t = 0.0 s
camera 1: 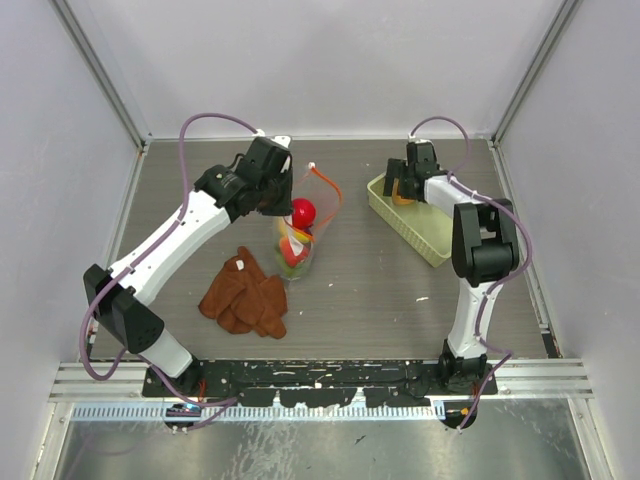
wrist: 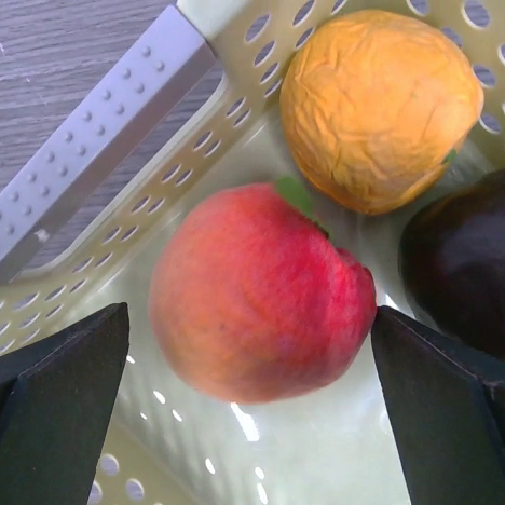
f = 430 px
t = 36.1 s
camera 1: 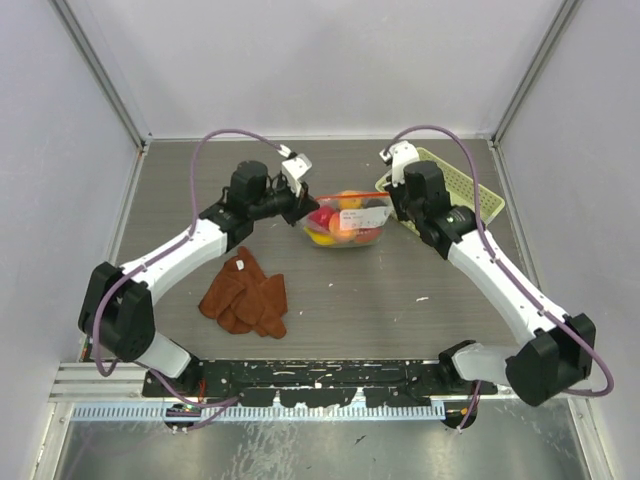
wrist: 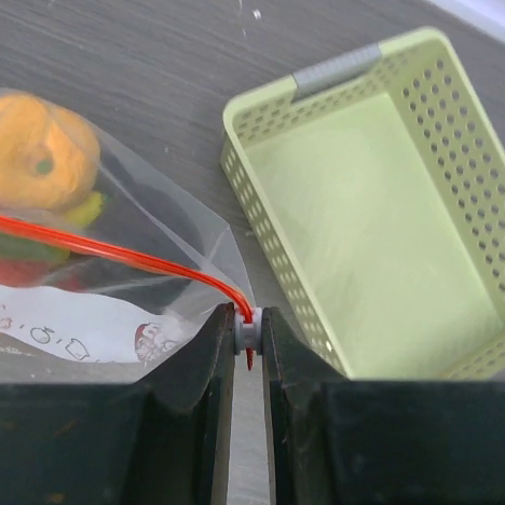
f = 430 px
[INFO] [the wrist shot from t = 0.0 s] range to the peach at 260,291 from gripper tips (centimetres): 3.8
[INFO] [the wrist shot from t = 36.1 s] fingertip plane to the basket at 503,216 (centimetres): 18.6
